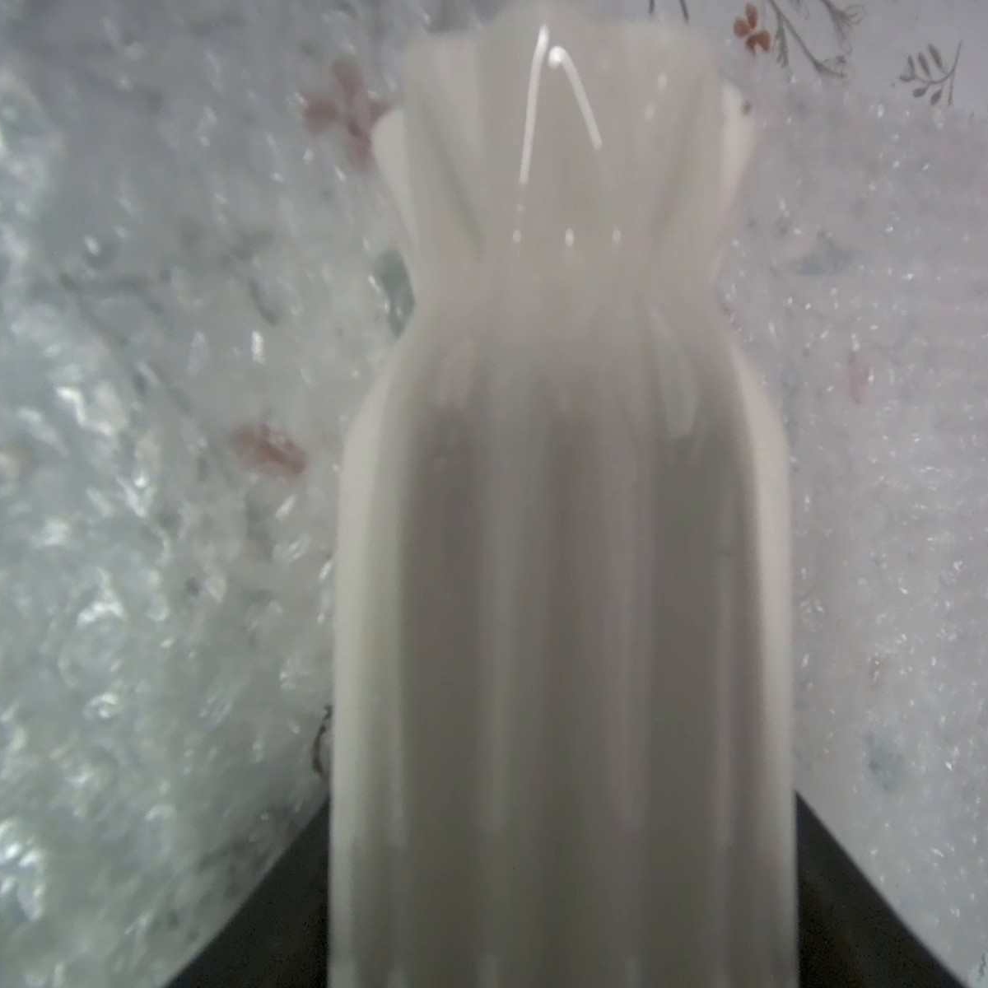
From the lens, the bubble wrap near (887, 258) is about 167 millimetres away.
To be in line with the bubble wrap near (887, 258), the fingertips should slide 96 millimetres right.
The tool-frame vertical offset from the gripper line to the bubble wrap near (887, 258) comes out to 70 millimetres up.
